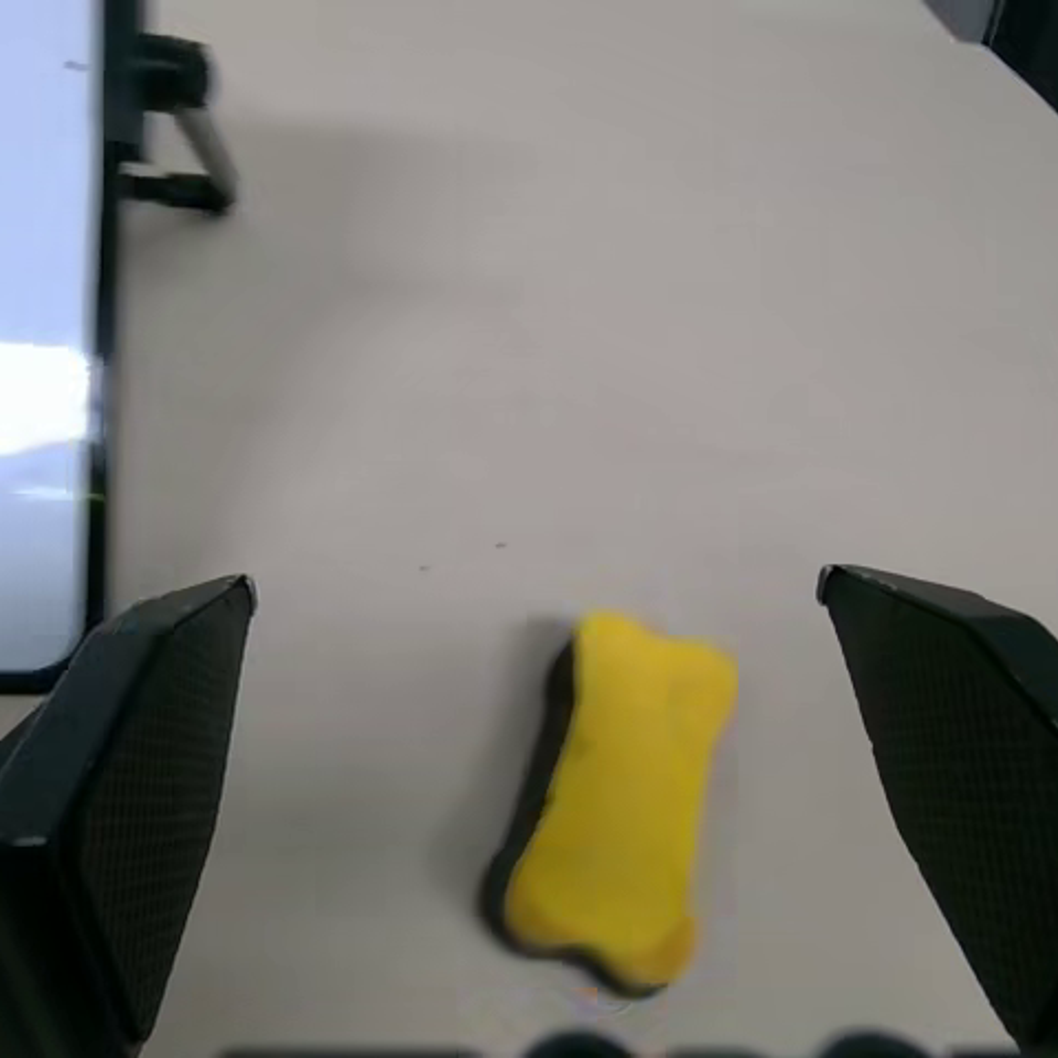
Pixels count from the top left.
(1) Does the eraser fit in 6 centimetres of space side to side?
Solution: yes
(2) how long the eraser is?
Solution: roughly 7.3 centimetres
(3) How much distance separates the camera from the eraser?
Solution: roughly 17.7 centimetres
